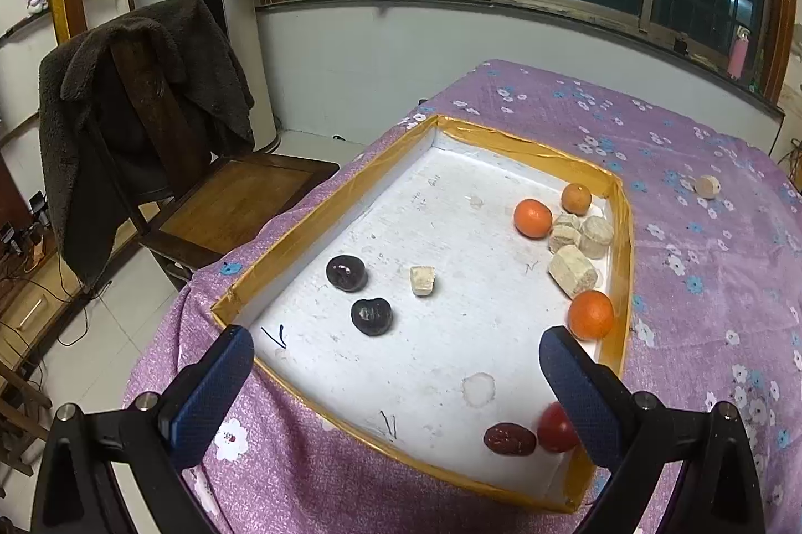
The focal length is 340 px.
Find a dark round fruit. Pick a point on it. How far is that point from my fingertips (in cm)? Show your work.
Where the fingertips would meet: at (396, 317), depth ≈ 13.1 cm
Dark round fruit: at (346, 273), depth ≈ 22.6 cm
Ahead = object depth − fingertip depth = 22.6 − 13.1 = 9.5 cm
Right of the fingertips ≈ -3.4 cm
Down from the fingertips ≈ -0.5 cm
Distance = √(ahead² + right² + down²) = √(9.5² + (-3.4)² + (-0.5)²) = 10.1 cm
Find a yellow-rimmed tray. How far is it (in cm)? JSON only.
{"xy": [435, 200], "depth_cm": 31.4}
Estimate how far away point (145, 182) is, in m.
0.676
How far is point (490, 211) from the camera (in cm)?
30.5
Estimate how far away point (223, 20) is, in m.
1.260
